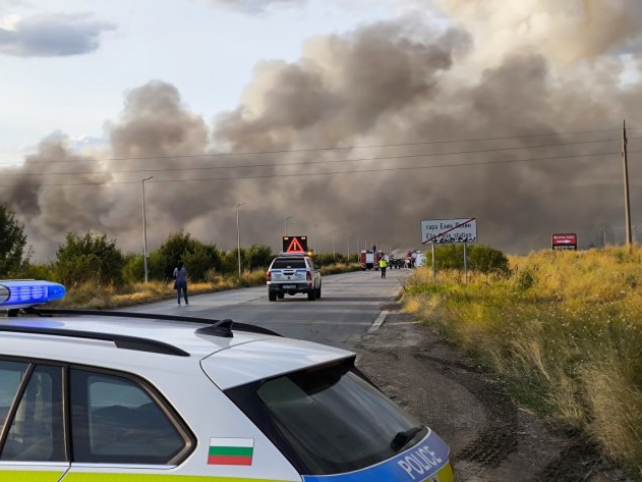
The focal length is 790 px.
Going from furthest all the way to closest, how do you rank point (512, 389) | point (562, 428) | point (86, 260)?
point (86, 260) → point (512, 389) → point (562, 428)

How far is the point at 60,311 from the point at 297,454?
2.35 meters

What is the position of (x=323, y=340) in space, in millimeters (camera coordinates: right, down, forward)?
(40, 2020, 15950)

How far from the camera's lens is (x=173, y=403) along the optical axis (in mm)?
2519

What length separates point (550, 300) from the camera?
820 inches

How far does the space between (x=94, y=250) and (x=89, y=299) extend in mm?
10195

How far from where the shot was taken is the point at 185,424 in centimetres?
249

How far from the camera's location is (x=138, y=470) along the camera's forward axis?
246cm

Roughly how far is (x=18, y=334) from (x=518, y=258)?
55.8 m

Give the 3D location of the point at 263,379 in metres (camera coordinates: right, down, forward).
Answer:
(-0.19, 0.45, 2.57)

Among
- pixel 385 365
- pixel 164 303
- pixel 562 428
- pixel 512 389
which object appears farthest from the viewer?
pixel 164 303

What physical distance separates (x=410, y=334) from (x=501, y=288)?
7323 millimetres

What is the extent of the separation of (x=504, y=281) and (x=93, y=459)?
2576 cm

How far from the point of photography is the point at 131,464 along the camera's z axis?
8.18 ft

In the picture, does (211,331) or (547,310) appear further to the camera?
(547,310)

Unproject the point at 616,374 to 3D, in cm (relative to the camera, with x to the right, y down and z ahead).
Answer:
(286, 129, 772)

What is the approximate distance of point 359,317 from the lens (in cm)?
2264

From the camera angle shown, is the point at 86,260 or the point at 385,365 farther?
the point at 86,260

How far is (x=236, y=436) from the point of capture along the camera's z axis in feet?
7.92

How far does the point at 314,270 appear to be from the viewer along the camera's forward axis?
34.6m

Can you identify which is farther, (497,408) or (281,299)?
(281,299)

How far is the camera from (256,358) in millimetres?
2744

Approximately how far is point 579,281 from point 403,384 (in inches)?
650
